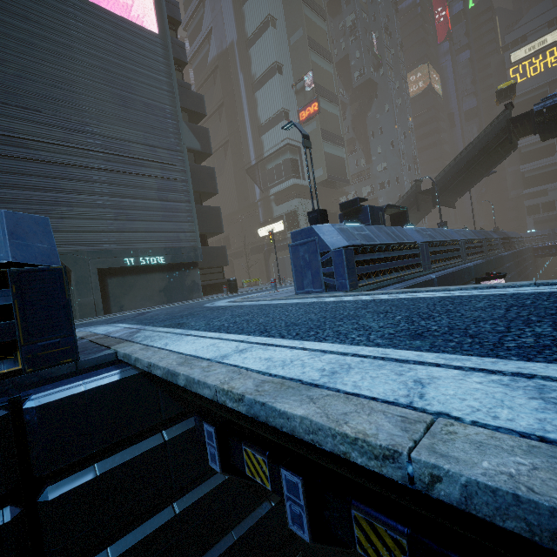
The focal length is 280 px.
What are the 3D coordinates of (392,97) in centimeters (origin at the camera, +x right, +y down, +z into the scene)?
(1871, -2975, 4588)

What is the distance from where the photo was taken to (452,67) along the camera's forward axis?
69000 millimetres

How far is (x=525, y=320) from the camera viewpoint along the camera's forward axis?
2.34m

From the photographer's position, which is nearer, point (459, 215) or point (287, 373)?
point (287, 373)

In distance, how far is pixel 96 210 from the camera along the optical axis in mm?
12953

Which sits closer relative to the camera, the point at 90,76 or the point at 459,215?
the point at 90,76

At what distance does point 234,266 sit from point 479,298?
44.6 m

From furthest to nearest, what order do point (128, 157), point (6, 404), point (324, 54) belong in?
1. point (324, 54)
2. point (128, 157)
3. point (6, 404)

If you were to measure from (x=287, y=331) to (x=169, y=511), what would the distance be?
2.79m

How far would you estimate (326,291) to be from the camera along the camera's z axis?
26.7 ft

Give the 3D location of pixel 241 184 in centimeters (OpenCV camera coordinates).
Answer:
(-572, -1448, 4309)

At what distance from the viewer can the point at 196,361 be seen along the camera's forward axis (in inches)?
97.4

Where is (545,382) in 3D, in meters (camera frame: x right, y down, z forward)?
(1.24, 0.48, 1.29)

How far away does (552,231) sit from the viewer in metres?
47.2

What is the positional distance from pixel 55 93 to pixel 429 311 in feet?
55.9

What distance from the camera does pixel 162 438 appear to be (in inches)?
140

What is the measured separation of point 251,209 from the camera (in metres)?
44.3

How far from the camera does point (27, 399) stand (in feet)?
9.45

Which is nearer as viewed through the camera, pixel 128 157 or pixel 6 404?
pixel 6 404

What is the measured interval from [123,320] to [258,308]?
4914mm

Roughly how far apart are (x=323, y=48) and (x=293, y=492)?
49070mm

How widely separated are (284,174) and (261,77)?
1374 cm

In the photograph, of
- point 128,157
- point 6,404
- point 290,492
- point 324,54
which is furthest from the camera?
point 324,54
